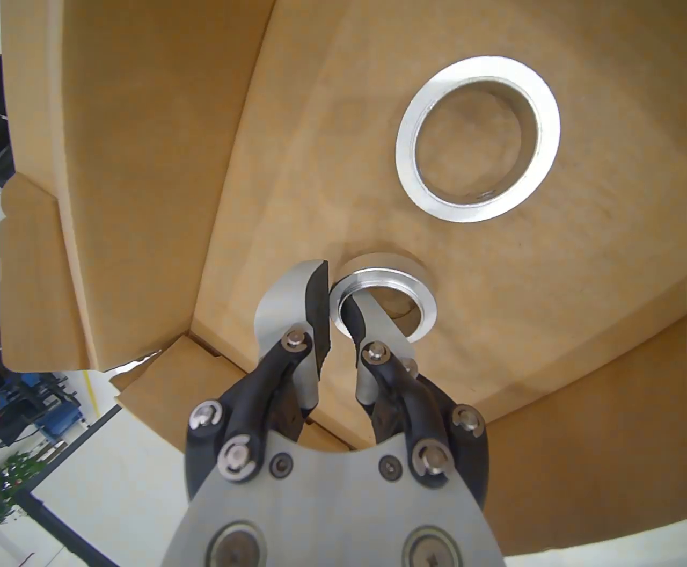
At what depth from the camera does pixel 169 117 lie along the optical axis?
3.75 inches

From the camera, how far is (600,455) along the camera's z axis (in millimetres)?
90

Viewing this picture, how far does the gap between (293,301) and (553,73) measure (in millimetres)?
112

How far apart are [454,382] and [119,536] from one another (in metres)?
0.611

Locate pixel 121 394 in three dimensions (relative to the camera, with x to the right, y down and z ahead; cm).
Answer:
(-14.9, 7.5, 17.1)

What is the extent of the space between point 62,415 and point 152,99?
17.861 ft

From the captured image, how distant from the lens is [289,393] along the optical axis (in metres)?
0.080

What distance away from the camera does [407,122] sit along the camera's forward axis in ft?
0.273

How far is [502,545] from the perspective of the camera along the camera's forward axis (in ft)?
0.340

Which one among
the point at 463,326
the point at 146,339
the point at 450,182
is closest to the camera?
the point at 450,182

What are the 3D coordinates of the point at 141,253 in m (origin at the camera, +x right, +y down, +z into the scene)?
(-0.101, -0.018, 0.130)

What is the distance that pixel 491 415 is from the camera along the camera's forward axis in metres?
0.142

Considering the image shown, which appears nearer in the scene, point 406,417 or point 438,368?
point 406,417

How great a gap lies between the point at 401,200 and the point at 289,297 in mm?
61

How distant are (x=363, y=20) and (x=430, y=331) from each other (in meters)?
0.130

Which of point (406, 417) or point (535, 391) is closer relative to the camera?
point (406, 417)

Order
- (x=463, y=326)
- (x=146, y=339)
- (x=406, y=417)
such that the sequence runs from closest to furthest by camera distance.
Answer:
(x=406, y=417), (x=463, y=326), (x=146, y=339)

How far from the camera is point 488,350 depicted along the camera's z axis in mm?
124

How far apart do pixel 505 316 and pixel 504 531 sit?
9.9cm

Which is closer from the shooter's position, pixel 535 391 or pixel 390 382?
pixel 390 382

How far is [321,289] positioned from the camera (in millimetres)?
108

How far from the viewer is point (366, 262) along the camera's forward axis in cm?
11.3

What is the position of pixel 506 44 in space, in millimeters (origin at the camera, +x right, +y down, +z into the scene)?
(53, -75, 73)
